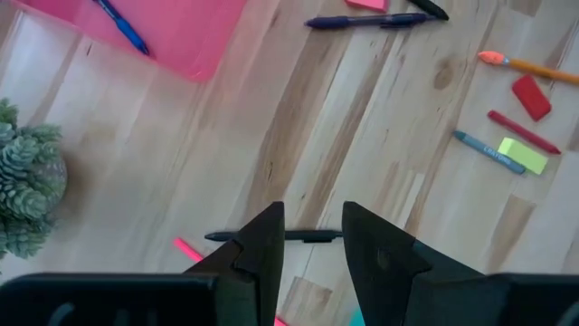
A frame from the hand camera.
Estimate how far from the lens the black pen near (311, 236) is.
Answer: It's 31.2 cm away.
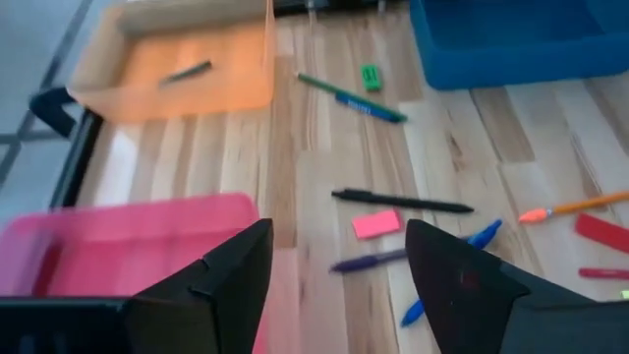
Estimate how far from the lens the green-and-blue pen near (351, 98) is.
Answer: It's 41.3 cm away.
